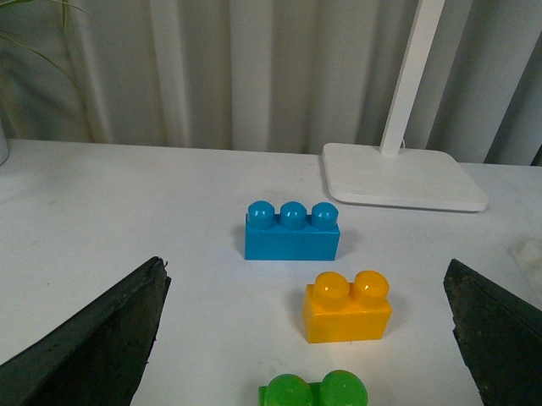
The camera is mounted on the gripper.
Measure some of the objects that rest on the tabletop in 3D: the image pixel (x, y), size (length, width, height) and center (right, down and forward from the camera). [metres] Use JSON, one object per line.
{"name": "orange toy block", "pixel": [335, 309], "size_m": [0.065, 0.025, 0.059], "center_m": [0.059, 0.086, 0.269]}

